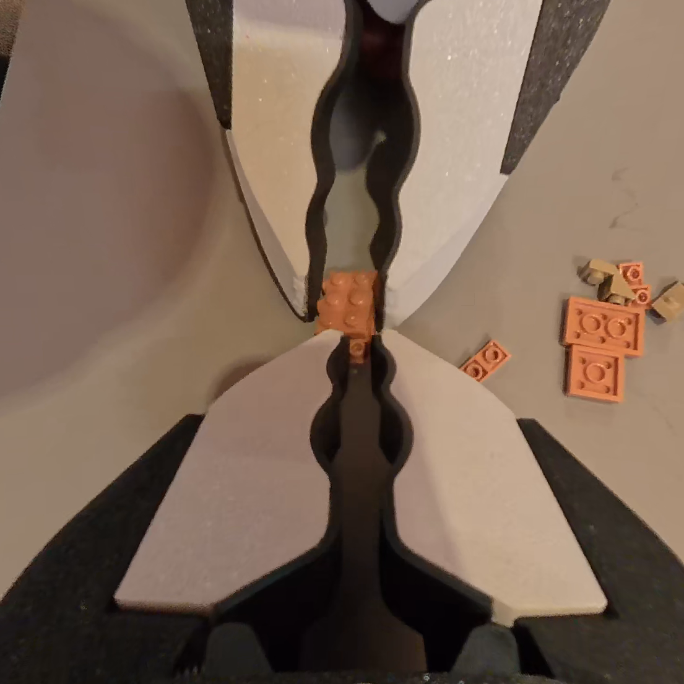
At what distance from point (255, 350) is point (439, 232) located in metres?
0.069

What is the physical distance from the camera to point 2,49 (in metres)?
1.302

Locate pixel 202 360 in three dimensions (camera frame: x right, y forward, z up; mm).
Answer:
(-44, 161, -7)

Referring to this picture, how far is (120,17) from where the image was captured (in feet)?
0.693

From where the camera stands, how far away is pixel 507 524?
72 mm

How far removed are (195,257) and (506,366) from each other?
110 millimetres

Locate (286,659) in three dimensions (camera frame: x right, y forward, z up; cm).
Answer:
(-1.5, 13.1, -8.7)

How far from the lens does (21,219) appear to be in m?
0.181

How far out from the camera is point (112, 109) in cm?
19.6

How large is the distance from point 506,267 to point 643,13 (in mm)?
129

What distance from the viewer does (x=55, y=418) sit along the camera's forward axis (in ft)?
0.514

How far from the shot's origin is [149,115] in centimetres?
19.5

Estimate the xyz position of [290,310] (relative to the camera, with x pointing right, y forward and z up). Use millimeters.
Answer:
(-16, 166, 9)

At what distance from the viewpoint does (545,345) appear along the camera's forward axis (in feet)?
0.521

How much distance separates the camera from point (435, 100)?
12.0cm

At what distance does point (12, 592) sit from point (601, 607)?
0.076 metres
